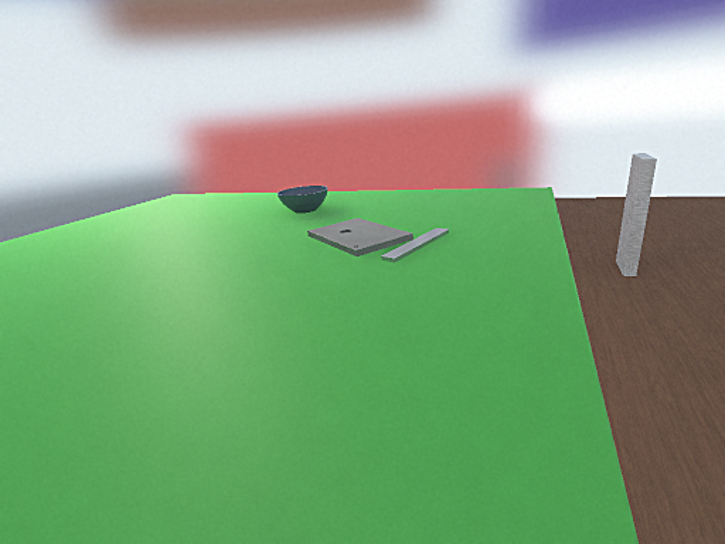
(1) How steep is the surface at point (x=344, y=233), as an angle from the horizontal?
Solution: 0 degrees
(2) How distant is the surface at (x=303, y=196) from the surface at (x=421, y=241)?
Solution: 30.2 centimeters
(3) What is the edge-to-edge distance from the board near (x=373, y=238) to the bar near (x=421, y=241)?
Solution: 1.0 centimeters
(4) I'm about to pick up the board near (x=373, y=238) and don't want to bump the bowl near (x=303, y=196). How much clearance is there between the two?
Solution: 12.7 centimeters
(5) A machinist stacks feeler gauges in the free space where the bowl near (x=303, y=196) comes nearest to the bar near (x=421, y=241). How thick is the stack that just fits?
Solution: 27.1 centimeters
